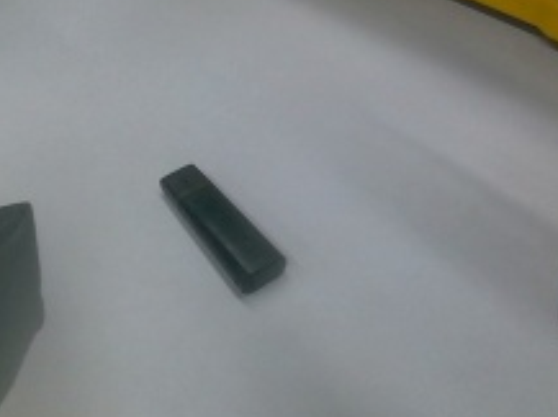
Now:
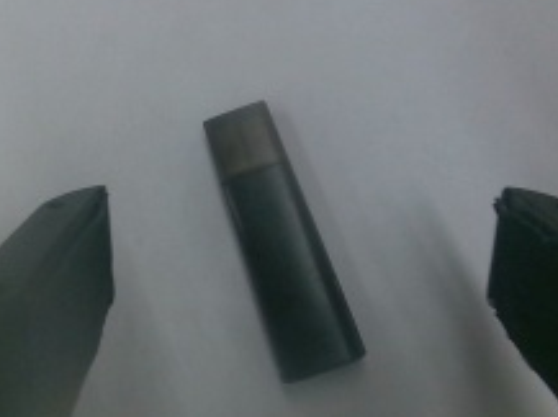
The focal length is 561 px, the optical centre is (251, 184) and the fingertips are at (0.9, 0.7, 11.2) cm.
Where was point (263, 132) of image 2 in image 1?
[196, 175]
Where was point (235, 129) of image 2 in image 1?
[179, 178]
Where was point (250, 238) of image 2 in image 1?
[201, 224]
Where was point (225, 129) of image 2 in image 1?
[172, 179]
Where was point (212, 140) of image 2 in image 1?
[166, 186]
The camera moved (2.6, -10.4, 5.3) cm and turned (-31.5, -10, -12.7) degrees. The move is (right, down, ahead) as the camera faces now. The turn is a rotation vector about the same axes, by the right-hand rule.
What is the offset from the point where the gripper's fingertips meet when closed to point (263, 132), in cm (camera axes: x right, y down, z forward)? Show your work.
Same point in image 1: (196, 175)
Lens distortion: small
Corrected for the turn = (196, 175) rotated by (31.5, 10, 12.7) degrees = (338, -173)
Shift in y = -173 - 132 = -305 px
Pixels from centre = -173 - 184 = -357 px
Depth = (focal length × move down - pixels from centre × move ahead) / shift = (561 × (-10.4) - (-357) × 5.3) / (-305) = (-5834.4 - (-1892.1)) / (-305) = -3942.3 / (-305) = 12.9 cm
Right of the camera = (x - centre x) × depth / focal length = (263 - 251) × 12.9 / 561 = 0.3 cm
Down from the camera = (y - centre y) × depth / focal length = (132 - 184) × 12.9 / 561 = -1.2 cm
From the fingertips = (right, down, depth) - fingertips = (0.3, -1.2, 12.9) - (0.9, 0.7, 11.2) = (-0.6, -1.9, 1.7) cm
Between the fingers? no
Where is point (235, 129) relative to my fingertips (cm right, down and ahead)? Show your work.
Same point in image 1: (179, 178)
Lens distortion: small
Corrected for the turn = (179, 178) rotated by (31.5, 10, 12.7) degrees = (318, -173)
Shift in y = -173 - 129 = -302 px
Pixels from centre = -173 - 184 = -357 px
Depth = (focal length × move down - pixels from centre × move ahead) / shift = (561 × (-10.4) - (-357) × 5.3) / (-302) = (-5834.4 - (-1892.1)) / (-302) = -3942.3 / (-302) = 13.1 cm
Right of the camera = (x - centre x) × depth / focal length = (235 - 251) × 13.1 / 561 = -0.4 cm
Down from the camera = (y - centre y) × depth / focal length = (129 - 184) × 13.1 / 561 = -1.3 cm
From the fingertips = (right, down, depth) - fingertips = (-0.4, -1.3, 13.1) - (0.9, 0.7, 11.2) = (-1.3, -2.0, 1.9) cm
Between the fingers? no
